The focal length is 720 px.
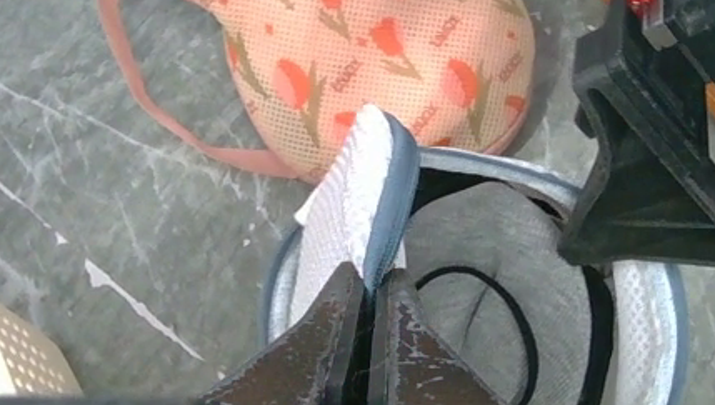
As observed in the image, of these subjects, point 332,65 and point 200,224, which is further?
point 200,224

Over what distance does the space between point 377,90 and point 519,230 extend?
0.17 metres

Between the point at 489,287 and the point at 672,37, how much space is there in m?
0.14

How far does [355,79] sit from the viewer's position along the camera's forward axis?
432 mm

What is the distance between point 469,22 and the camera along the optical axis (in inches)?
17.02

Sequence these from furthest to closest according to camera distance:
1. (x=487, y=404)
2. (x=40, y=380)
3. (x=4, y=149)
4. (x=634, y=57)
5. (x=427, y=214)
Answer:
(x=4, y=149) → (x=40, y=380) → (x=427, y=214) → (x=634, y=57) → (x=487, y=404)

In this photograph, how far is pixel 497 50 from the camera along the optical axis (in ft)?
1.43

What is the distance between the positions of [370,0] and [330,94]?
60mm

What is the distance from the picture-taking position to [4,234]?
46.9cm

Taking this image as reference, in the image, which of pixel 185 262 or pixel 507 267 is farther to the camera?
pixel 185 262

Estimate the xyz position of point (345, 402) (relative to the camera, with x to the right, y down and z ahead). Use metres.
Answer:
(-0.001, 0.022, 0.080)

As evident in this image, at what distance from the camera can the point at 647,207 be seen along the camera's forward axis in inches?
9.15

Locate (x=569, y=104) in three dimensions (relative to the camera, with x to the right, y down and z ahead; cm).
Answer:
(14.3, -6.6, 47.4)

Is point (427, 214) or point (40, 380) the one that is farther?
point (40, 380)

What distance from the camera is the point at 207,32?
0.53 m

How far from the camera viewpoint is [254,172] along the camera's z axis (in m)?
0.47

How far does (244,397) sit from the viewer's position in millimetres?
82

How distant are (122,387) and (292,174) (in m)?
0.16

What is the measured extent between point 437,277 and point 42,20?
1.281ft

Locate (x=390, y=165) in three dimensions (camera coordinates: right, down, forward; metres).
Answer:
(0.007, -0.007, 0.145)

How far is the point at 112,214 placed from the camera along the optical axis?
0.47 metres

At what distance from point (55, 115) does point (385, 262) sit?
42.8cm

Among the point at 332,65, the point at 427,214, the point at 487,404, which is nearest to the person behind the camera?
the point at 487,404
